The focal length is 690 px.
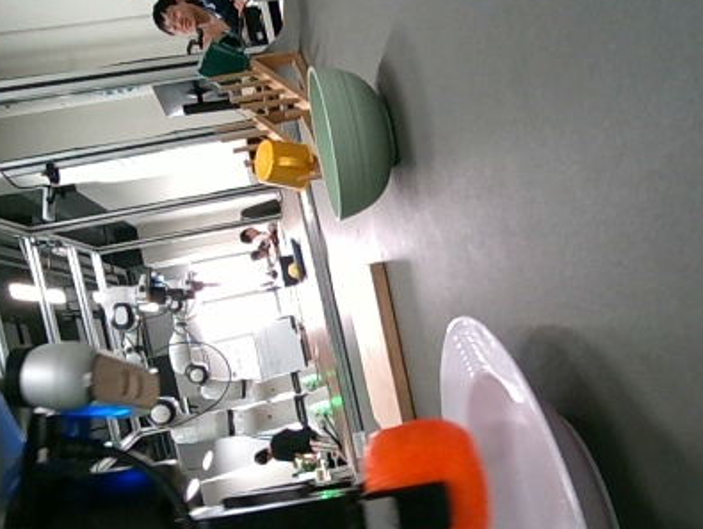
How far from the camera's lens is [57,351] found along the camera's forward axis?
0.340 meters

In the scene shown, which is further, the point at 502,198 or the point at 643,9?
the point at 502,198

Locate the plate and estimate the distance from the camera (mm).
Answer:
[518, 478], 374 mm

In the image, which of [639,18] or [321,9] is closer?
[639,18]

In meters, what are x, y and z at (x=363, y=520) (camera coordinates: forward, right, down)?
(0.274, 0.005, 0.105)

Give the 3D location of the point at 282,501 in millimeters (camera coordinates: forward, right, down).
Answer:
(281, -28, 98)

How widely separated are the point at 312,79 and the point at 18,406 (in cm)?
39.6

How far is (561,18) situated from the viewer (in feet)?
0.837

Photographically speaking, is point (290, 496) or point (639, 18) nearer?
point (639, 18)

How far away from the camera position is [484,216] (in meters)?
0.387

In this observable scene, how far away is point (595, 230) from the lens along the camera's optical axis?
258 millimetres

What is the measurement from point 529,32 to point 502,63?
35 mm

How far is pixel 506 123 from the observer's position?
330 mm

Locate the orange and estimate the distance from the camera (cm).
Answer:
[429,451], 28.7 cm

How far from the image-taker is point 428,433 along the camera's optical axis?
0.294 m

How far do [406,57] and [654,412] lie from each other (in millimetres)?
335

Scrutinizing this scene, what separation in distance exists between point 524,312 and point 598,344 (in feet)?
0.277

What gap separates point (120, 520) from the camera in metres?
0.316

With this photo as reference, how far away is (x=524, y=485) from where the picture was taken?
0.369m
